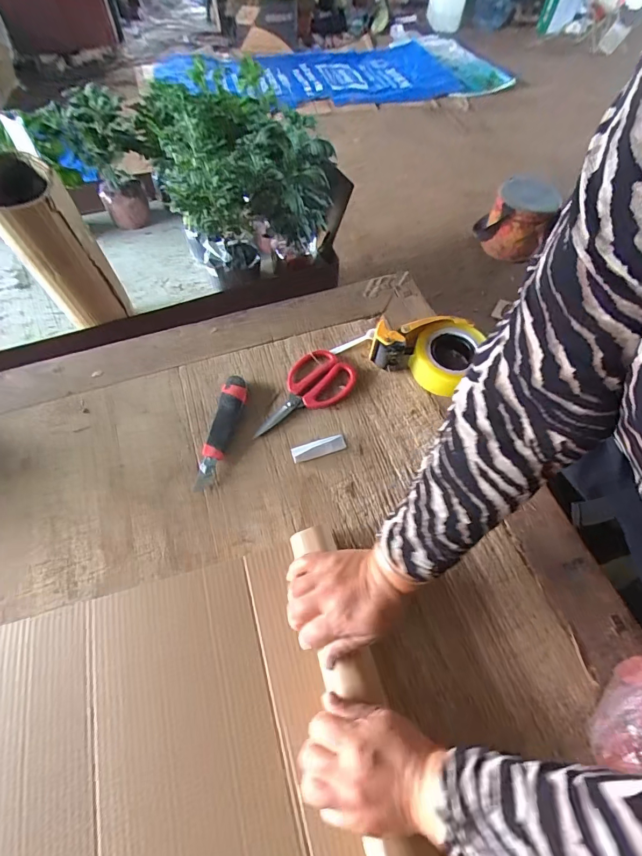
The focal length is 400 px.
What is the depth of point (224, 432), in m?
0.58
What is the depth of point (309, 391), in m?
0.61
